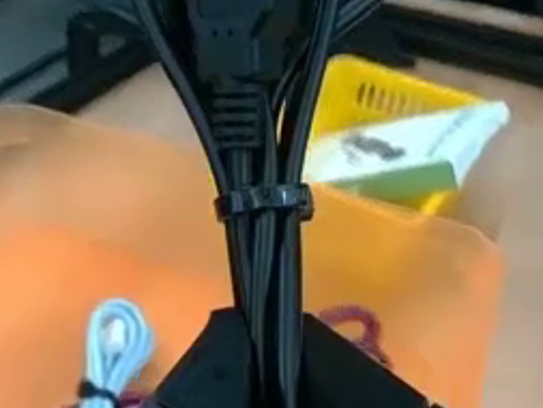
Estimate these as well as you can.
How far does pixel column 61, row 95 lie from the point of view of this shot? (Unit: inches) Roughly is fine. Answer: 19 in
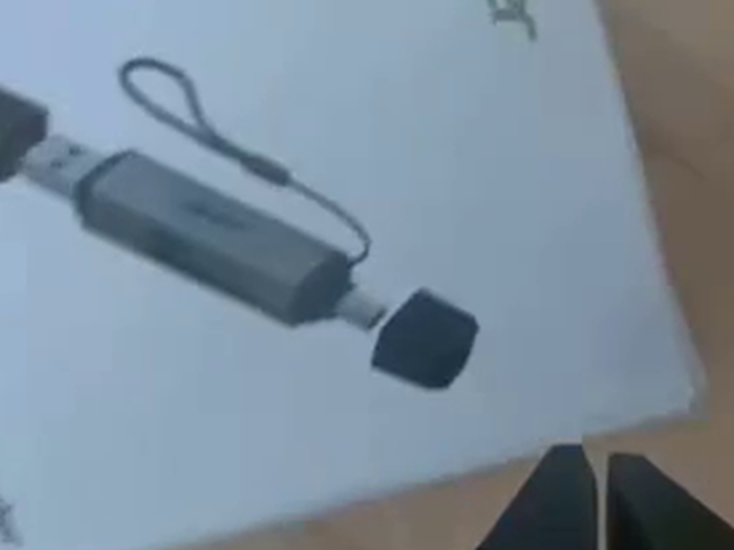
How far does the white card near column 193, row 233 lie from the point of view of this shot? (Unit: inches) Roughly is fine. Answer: 5 in
